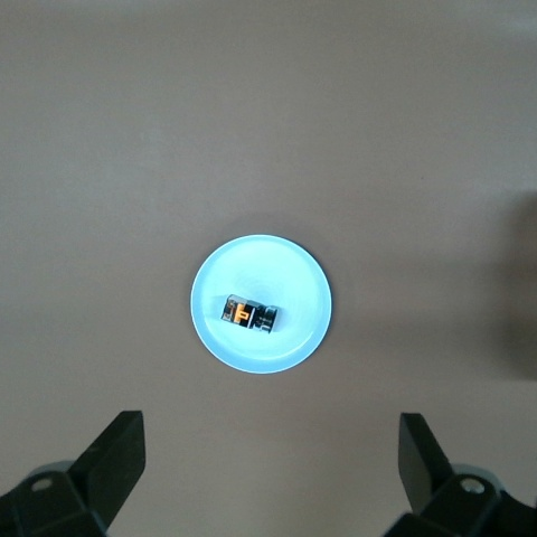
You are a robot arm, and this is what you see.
<question>Moving forward 30 inches along where it's aimed, does the hand stay short of the switch @ (248, 316)? (yes/no)</question>
<answer>no</answer>
<question>Identify whether the switch @ (248, 316) is left or right of the gripper in the image. Tell me briefly.</question>
<answer>The lateral correction needed for the switch @ (248, 316) is to the left.</answer>
